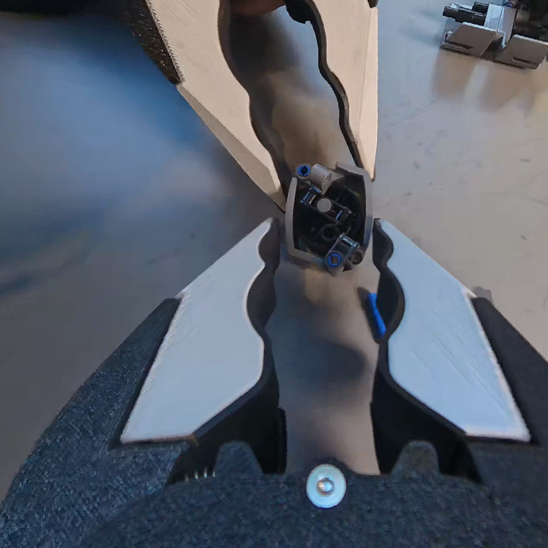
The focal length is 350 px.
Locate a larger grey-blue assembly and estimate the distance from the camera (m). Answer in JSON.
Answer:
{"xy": [524, 18], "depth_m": 0.173}

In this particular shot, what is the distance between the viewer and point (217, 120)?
139 mm

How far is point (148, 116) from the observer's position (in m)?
0.200

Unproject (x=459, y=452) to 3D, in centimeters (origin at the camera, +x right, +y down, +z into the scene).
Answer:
(3.4, 3.2, 6.0)

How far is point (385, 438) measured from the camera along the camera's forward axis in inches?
5.70

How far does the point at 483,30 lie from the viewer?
0.160 meters

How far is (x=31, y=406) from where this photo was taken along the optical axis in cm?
16.9

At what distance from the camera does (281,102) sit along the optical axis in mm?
193

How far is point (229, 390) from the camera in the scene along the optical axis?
0.073 metres

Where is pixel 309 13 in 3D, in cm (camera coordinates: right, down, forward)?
(1.5, -9.9, 12.7)

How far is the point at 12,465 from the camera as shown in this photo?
16.4 cm

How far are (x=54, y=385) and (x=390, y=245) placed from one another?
152mm

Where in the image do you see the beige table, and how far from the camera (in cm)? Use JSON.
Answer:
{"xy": [547, 246], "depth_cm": 15.4}
